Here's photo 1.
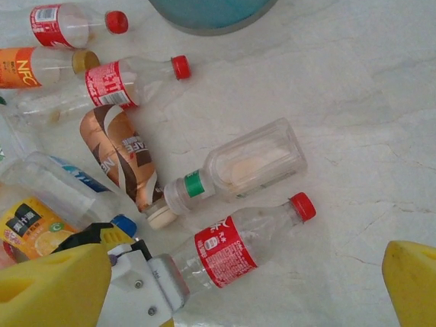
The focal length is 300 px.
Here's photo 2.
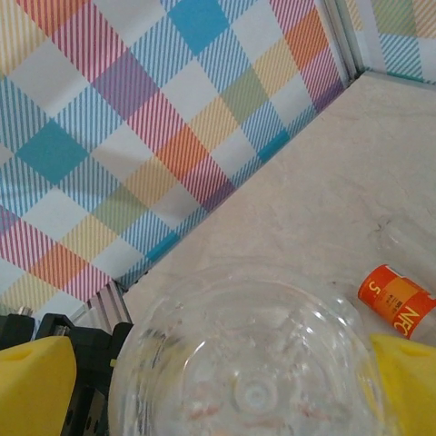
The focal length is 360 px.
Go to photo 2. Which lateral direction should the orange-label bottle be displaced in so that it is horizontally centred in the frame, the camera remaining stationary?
Left

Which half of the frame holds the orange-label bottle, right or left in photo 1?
Left

